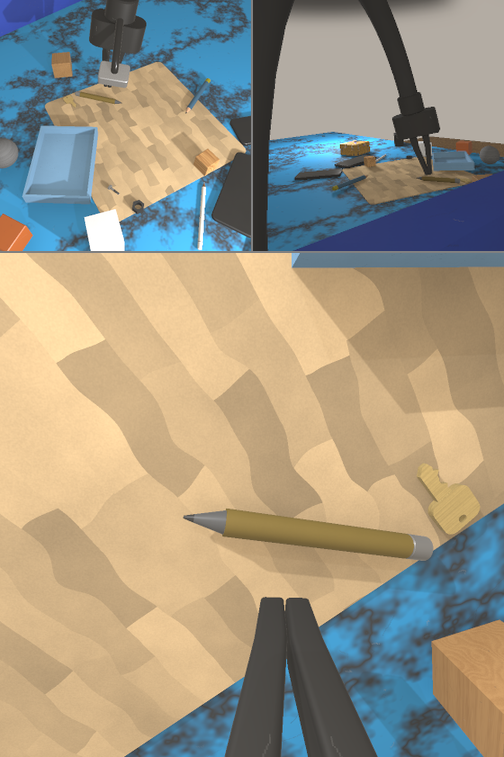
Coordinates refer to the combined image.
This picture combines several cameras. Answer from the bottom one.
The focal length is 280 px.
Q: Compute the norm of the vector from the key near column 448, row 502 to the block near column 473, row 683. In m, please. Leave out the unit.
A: 0.089
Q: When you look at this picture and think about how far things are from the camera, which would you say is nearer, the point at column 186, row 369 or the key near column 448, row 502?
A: point at column 186, row 369
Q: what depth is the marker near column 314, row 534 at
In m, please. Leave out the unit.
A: 0.115
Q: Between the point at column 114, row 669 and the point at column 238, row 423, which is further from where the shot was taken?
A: point at column 114, row 669
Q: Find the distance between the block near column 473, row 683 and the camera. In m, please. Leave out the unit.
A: 0.136
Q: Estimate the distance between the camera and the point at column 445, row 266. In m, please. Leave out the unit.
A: 0.103
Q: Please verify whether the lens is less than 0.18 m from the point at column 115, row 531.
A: yes
